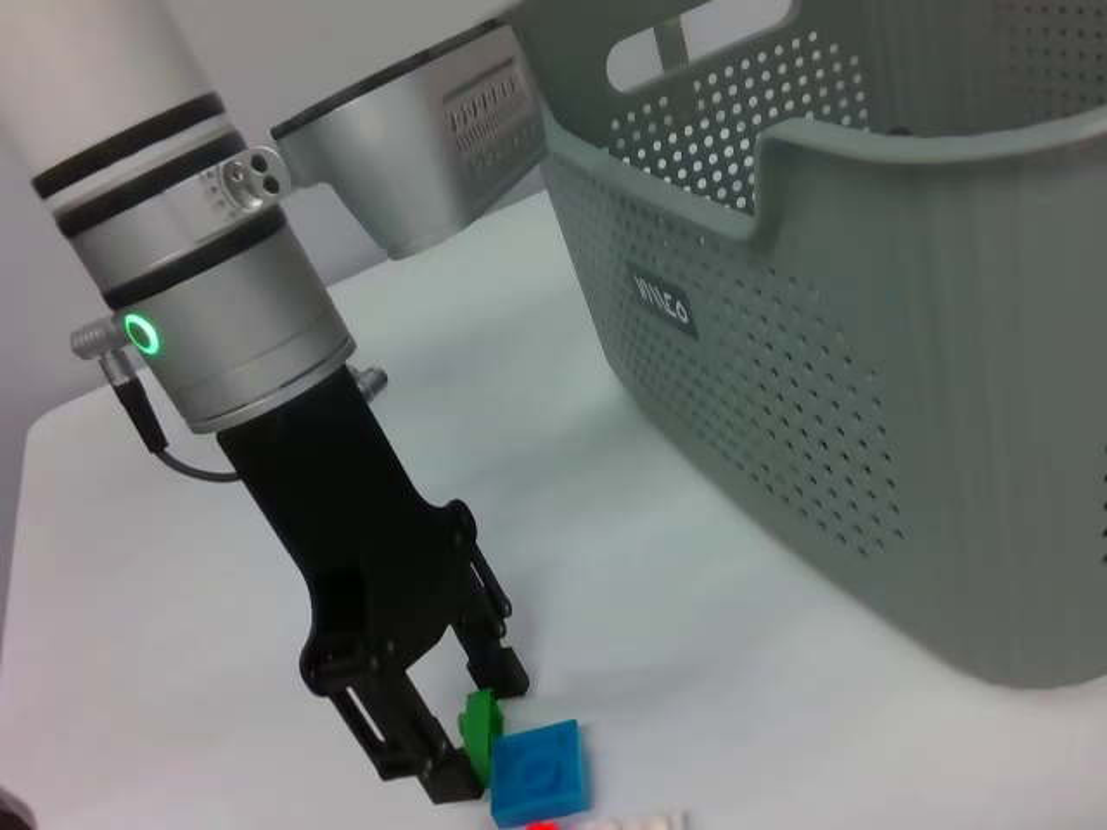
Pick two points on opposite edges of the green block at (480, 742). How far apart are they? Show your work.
True size ≈ 3.4 cm
Edge pixels: (480, 690), (480, 780)
Apparent size = 780 - 690 = 90 px
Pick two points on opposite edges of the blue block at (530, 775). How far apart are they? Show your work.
True size ≈ 3.3 cm
Edge pixels: (492, 783), (586, 765)
Apparent size = sqrt((586 - 492)^2 + (783 - 765)^2) = 96 px
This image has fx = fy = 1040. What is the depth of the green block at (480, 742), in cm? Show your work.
Distance from the camera = focal length * true size / apparent size = 1040 * 3.4 / 90 = 39.3 cm
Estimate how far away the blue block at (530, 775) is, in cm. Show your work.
Distance from the camera = focal length * true size / apparent size = 1040 * 3.3 / 96 = 35.8 cm
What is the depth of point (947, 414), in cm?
27.6
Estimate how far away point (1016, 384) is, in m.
0.26
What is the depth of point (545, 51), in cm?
51.8
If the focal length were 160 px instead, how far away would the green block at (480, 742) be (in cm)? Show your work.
Distance from the camera = focal length * true size / apparent size = 160 * 3.4 / 90 = 6.0 cm
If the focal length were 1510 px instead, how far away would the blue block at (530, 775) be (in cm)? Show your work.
Distance from the camera = focal length * true size / apparent size = 1510 * 3.3 / 96 = 51.9 cm
